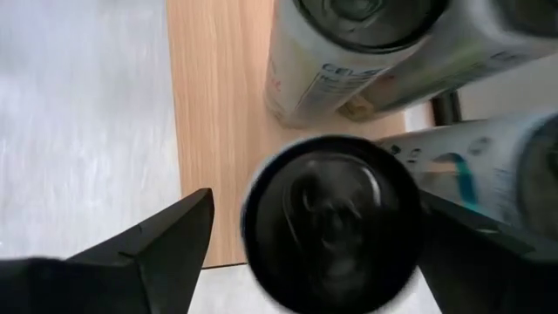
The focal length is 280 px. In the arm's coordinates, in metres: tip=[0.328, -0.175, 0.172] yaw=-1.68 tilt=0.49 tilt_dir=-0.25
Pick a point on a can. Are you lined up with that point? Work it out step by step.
Can: at (342, 39)
Where the gripper would land: (275, 196)
Offset right in the picture ~ 0.007 m
Offset up in the picture ~ 0.050 m
Picture right, in the arm's axes = (cos(yaw), sin(yaw)) = (cos(-1.68), sin(-1.68)) = (-0.109, -0.994)
Picture up, in the arm's axes = (-sin(yaw), cos(yaw)) = (0.994, -0.109)
Move = offset right * picture right + offset up * picture up = 0.007 * (-0.109, -0.994) + 0.050 * (0.994, -0.109) = (0.049, -0.012) m
Target = tip + move = (0.328, -0.175) + (0.049, -0.012) = (0.377, -0.187) m
Distance to move = sqrt(0.049**2 + (-0.012)**2) = 0.050 m
Lined up (within 0.02 m)? 0.050 >= 0.02, so no
